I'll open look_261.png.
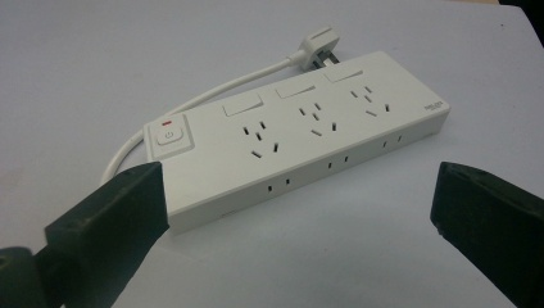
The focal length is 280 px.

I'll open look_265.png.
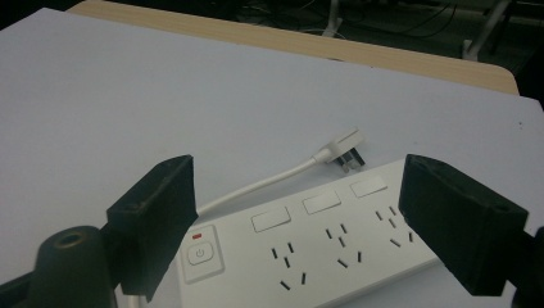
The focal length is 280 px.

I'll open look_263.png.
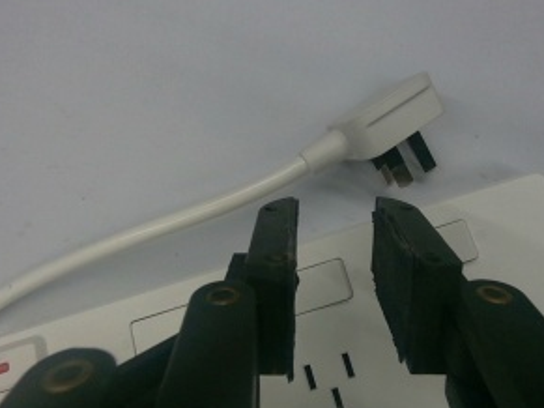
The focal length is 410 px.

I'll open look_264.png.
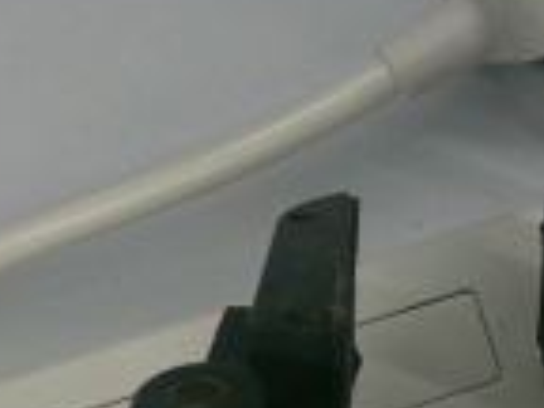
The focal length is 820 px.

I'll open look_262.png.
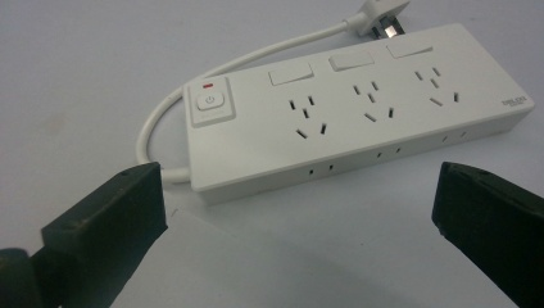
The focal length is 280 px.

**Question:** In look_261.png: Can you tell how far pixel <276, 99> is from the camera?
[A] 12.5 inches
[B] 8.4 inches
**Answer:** B

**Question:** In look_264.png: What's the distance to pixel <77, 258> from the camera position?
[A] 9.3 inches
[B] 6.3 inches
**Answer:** B

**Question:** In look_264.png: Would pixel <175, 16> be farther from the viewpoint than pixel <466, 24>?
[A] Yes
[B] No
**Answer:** A

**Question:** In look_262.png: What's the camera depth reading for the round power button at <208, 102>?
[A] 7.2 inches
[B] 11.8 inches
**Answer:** A

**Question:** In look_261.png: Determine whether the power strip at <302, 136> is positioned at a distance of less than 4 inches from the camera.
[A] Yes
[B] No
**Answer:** B

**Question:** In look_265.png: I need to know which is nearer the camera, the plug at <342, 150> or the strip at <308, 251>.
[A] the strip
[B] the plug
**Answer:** A

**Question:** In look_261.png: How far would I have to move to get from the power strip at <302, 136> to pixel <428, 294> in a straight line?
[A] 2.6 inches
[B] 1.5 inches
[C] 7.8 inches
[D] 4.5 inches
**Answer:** D

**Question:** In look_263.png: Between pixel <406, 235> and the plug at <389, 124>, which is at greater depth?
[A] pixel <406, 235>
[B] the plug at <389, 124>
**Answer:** B

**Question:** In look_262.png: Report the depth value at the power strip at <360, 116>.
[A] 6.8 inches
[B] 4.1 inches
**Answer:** A

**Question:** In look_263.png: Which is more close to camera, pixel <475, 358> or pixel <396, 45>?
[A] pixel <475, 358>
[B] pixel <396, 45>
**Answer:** A

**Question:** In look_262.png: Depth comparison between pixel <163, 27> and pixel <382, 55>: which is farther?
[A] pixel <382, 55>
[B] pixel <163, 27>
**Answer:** B

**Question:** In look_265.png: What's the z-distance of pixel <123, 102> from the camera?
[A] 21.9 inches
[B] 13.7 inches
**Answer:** B

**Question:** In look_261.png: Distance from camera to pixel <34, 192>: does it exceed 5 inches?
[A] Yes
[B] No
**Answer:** A

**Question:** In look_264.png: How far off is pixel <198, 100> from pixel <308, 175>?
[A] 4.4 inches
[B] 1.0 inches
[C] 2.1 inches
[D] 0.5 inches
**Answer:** B

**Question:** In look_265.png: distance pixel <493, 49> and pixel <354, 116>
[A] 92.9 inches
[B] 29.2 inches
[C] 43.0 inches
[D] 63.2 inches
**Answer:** D

